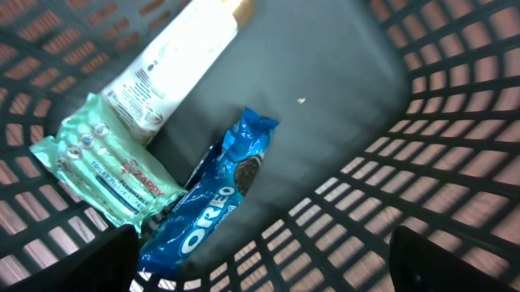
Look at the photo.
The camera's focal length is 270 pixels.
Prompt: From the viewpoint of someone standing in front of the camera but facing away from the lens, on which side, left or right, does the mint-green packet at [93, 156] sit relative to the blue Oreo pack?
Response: left

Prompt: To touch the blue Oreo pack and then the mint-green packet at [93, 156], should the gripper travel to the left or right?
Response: left

